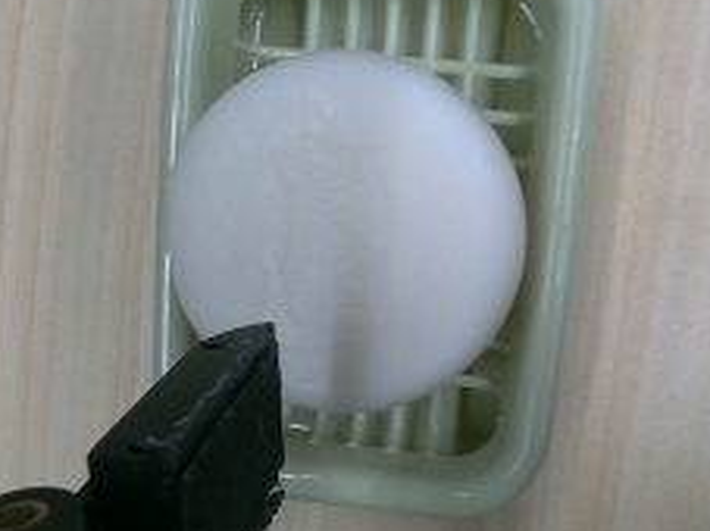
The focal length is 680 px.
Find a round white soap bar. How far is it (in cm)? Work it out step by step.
Location: (345, 217)
Opposite edges: (202, 119), (492, 336)
Size in pixels = sqrt((492 - 202)**2 + (336 - 119)**2) = 362 px
True size ~ 6.3 cm
Depth = focal length * true size / size in pixels = 680 * 6.3 / 362 = 11.8 cm
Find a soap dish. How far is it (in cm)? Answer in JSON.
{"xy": [480, 14], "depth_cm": 14.4}
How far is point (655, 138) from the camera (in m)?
0.16
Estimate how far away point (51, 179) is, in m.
0.17
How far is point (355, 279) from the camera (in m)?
0.12
